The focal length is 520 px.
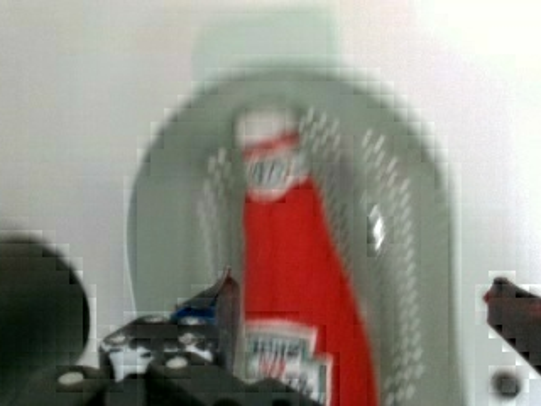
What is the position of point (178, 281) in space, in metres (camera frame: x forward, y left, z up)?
(0.294, 0.052, -0.044)

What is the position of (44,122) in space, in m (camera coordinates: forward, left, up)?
(0.283, 0.123, 0.044)

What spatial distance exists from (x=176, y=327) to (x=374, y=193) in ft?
0.599

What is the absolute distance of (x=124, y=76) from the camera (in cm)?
29.1

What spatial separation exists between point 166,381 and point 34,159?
224 millimetres

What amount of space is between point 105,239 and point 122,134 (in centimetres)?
5.9

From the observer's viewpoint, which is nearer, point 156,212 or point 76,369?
point 76,369

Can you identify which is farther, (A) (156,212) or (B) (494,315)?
(A) (156,212)

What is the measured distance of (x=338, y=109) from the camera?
0.925 feet

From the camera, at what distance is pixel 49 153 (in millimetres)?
284

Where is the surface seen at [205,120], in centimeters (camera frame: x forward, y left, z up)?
(29.3, 3.7, 4.6)

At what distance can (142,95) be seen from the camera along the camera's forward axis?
29.3cm

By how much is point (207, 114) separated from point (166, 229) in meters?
0.069

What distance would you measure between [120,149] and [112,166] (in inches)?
0.42

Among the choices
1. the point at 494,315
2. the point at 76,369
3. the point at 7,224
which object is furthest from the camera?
the point at 7,224

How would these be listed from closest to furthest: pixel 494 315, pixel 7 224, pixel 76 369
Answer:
pixel 76 369 < pixel 494 315 < pixel 7 224

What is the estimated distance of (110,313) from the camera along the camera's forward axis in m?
0.289

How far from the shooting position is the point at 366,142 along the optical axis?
11.10 inches

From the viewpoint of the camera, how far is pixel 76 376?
0.095 m

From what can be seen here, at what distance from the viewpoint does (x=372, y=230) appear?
0.282 meters

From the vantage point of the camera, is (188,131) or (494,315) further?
(188,131)

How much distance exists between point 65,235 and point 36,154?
47mm

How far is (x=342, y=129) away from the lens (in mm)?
282
